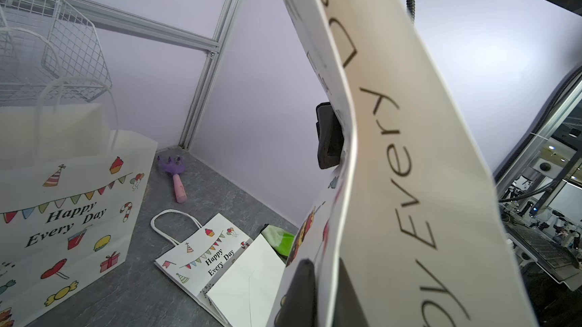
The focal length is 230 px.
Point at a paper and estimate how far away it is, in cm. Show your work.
Location: (242, 295)
Edges: (228, 322), (282, 262)
Size in the image = √((282 - 228)² + (322 - 262)²) = 81 px
Real size ≈ 19.4 cm
Depth = focal length · real size / size in the image = 230 · 19.4 / 81 = 55.1 cm
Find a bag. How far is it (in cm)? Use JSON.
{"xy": [64, 207], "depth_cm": 30.3}
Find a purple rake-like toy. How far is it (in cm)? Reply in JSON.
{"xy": [174, 168], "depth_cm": 72.9}
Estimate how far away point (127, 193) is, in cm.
38.4
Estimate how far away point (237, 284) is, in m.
0.520
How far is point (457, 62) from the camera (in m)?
0.672
